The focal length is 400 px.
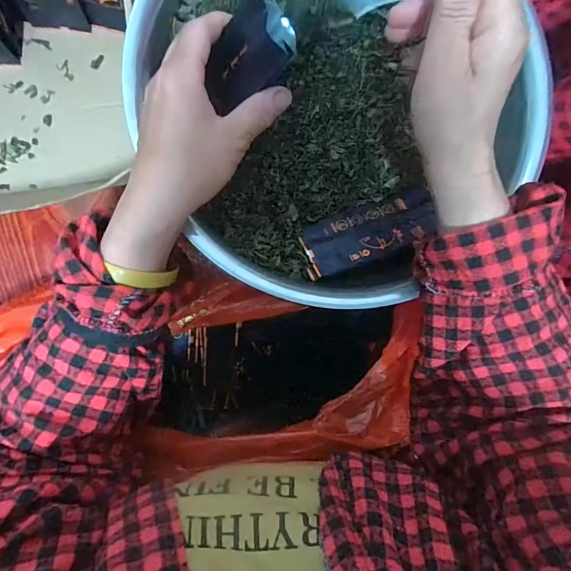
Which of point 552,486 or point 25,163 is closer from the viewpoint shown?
point 552,486

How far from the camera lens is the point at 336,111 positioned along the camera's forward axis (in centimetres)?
35.5

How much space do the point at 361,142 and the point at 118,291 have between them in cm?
24.1

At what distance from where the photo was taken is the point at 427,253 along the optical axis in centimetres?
28.3

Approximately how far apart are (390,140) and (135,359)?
0.918ft

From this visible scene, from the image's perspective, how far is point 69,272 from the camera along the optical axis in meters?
0.25

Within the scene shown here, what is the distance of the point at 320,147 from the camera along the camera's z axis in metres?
0.36

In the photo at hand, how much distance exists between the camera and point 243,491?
0.27 metres

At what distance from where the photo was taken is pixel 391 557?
21.7 centimetres

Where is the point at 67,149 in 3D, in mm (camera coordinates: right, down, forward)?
(-211, -132, 378)

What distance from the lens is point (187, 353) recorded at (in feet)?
1.26

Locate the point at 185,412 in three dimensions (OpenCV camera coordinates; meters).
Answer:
(-0.097, 0.122, 0.386)

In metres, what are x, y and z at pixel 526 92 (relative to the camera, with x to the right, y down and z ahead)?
(0.202, -0.162, 0.331)

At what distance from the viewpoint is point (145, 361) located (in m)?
0.30

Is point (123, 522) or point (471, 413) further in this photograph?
point (471, 413)

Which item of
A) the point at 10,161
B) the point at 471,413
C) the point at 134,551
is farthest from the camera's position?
the point at 10,161

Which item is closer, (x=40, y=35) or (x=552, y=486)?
(x=552, y=486)

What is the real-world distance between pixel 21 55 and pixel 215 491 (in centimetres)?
42.3

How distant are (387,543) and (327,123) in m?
0.32

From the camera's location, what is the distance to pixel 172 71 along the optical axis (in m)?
0.23

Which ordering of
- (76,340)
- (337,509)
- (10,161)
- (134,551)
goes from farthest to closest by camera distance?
(10,161) → (76,340) → (337,509) → (134,551)

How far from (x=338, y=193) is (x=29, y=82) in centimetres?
31.4

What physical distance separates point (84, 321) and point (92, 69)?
0.27 meters
